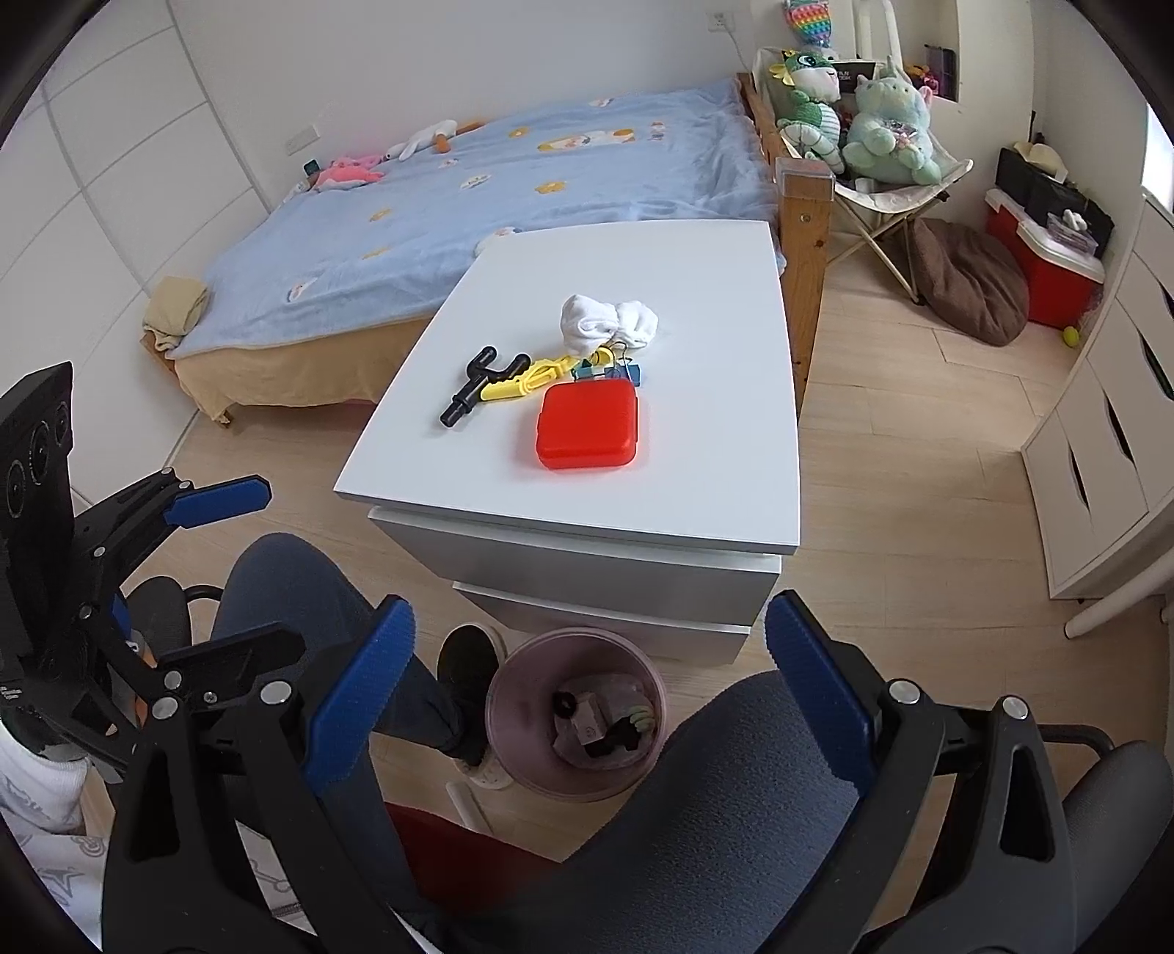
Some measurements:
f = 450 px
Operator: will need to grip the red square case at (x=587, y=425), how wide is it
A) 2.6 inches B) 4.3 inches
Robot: A
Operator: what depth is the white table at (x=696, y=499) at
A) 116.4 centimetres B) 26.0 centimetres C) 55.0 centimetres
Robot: B
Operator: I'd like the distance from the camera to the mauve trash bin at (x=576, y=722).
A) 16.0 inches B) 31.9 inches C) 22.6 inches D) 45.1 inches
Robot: C
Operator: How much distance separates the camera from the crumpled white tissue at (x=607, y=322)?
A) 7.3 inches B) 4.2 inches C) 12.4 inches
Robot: C
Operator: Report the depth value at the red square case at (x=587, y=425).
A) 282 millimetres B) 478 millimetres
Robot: A
